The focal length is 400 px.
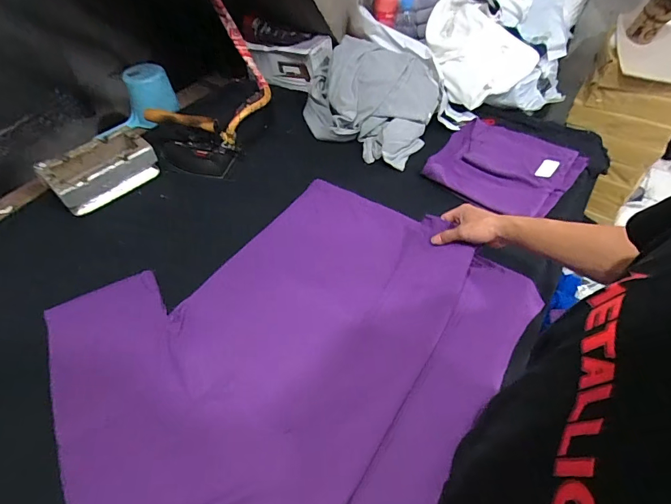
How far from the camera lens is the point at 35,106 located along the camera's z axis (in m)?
1.192

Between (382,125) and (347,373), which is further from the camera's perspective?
(382,125)

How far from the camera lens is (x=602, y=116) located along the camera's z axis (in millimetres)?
1310

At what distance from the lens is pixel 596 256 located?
53.2 centimetres

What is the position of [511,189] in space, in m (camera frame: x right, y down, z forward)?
(0.385, -0.135, 0.878)

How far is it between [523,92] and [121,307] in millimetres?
1033

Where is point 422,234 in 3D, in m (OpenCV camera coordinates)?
(0.163, -0.033, 0.754)

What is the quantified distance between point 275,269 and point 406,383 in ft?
1.001

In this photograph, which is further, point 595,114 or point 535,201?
point 595,114

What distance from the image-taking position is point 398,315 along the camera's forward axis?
689mm

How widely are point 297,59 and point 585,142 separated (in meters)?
0.747

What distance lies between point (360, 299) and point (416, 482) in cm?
28.5

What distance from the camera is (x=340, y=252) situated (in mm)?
766

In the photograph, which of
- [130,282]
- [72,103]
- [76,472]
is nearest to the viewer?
[76,472]

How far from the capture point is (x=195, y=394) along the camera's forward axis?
61.0 centimetres

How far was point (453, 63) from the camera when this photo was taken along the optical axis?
1022mm

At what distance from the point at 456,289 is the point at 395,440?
0.272 metres

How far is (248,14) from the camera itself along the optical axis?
3.323 ft

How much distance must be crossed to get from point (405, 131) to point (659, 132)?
3.097 ft

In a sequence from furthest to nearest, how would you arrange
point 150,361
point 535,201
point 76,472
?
point 535,201 → point 150,361 → point 76,472

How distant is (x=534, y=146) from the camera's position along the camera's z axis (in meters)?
0.924

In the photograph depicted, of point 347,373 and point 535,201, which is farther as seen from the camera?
point 535,201

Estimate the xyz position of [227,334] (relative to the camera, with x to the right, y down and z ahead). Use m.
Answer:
(-0.179, 0.137, 0.665)
